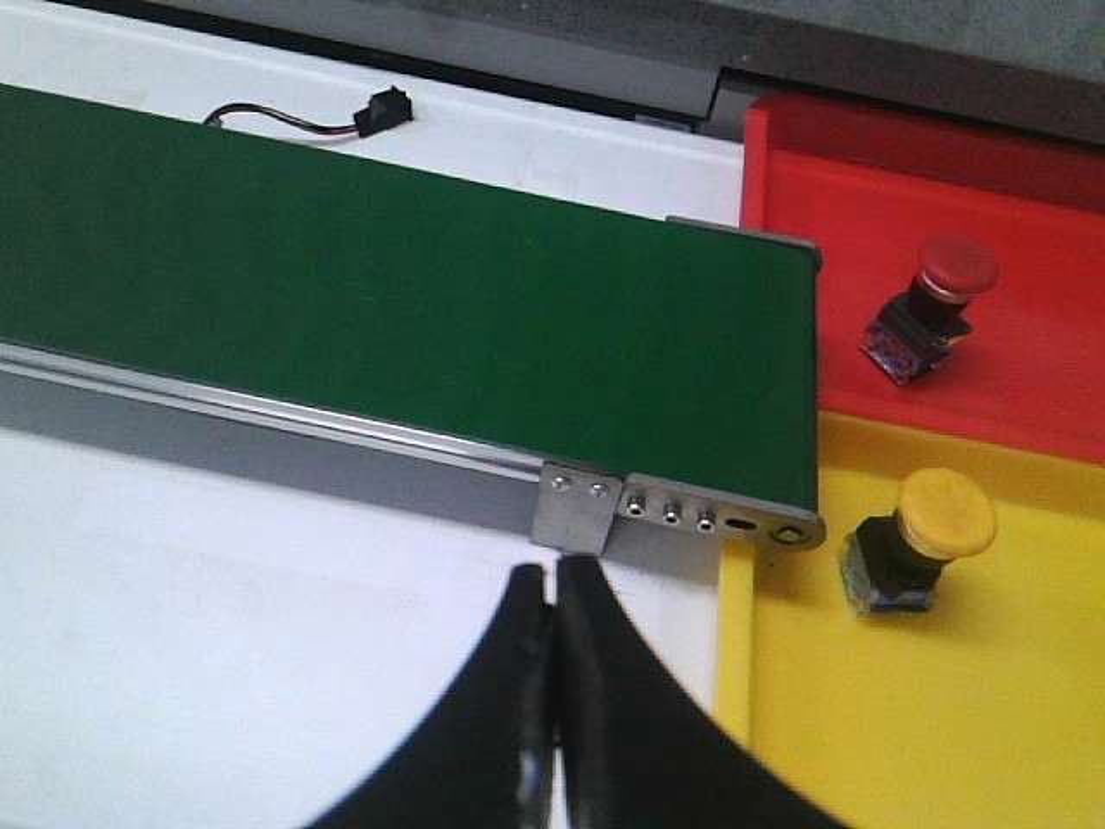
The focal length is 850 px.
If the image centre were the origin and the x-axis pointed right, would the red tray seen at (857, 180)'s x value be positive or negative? positive
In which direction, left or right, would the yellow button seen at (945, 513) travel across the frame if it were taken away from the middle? right
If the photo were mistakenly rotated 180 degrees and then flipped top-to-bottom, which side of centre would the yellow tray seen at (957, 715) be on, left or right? left
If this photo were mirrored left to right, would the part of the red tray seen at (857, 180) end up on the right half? no
